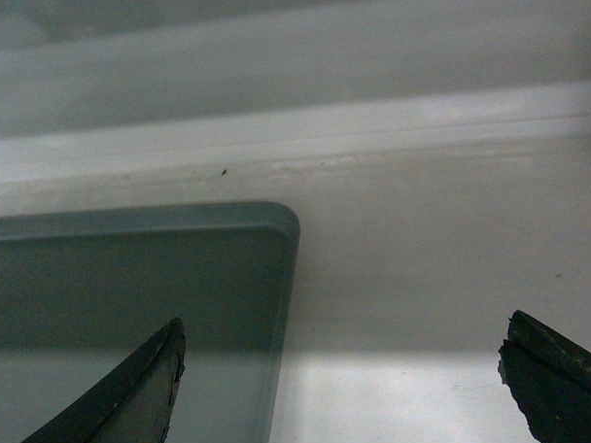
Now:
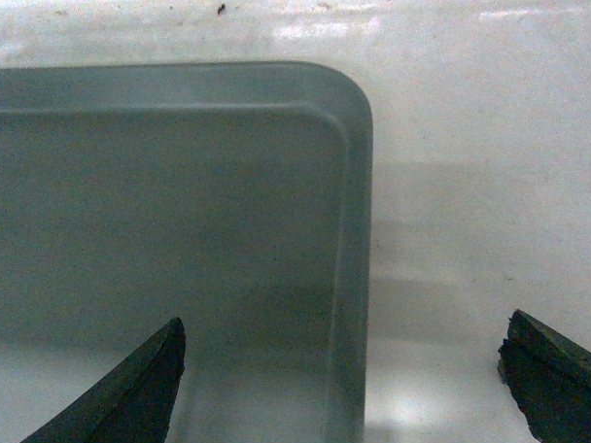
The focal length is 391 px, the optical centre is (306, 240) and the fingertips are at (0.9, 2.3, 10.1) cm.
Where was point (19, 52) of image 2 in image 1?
[100, 200]
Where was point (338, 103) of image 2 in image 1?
[284, 221]
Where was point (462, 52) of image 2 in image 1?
[360, 191]
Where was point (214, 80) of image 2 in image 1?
[214, 212]
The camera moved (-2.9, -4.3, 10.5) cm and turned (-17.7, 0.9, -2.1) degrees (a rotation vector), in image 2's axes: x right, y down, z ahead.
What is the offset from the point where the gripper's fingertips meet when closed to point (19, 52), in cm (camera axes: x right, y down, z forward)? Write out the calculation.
Same point in image 1: (100, 200)
Lens distortion: small
Without the rotation = (100, 200) rotated by (17.7, -0.9, 2.1) degrees = (77, 60)
Parallax in x = 77 - 19 = 58 px
Pixels from centre = 77 - 306 = -229 px
Depth = (focal length * move right - pixels from centre * move ahead) / parallax = (391 * (-2.9) - (-229) * 10.5) / 58 = (-1133.9 - (-2404.5)) / 58 = 1270.6 / 58 = 21.9 cm
Right of the camera = (x - centre x) * depth / focal length = (19 - 306) * 21.9 / 391 = -16.1 cm
Down from the camera = (y - centre y) * depth / focal length = (52 - 240) * 21.9 / 391 = -10.5 cm
Offset = (right, down, depth) - fingertips = (-16.1, -10.5, 21.9) - (0.9, 2.3, 10.1) = (-17.0, -12.8, 11.8) cm
Would closing now pinch that exact spot? no
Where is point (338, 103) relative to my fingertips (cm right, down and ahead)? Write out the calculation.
Same point in image 1: (284, 221)
Lens distortion: small
Without the rotation = (284, 221) rotated by (17.7, -0.9, 2.1) degrees = (279, 93)
Parallax in x = 279 - 338 = -59 px
Pixels from centre = 279 - 306 = -27 px
Depth = (focal length * move right - pixels from centre * move ahead) / parallax = (391 * (-2.9) - (-27) * 10.5) / (-59) = (-1133.9 - (-283.5)) / (-59) = -850.4 / (-59) = 14.4 cm
Right of the camera = (x - centre x) * depth / focal length = (338 - 306) * 14.4 / 391 = 1.2 cm
Down from the camera = (y - centre y) * depth / focal length = (103 - 240) * 14.4 / 391 = -5.0 cm
Offset = (right, down, depth) - fingertips = (1.2, -5.0, 14.4) - (0.9, 2.3, 10.1) = (0.3, -7.3, 4.3) cm
Would closing now pinch that exact spot? no
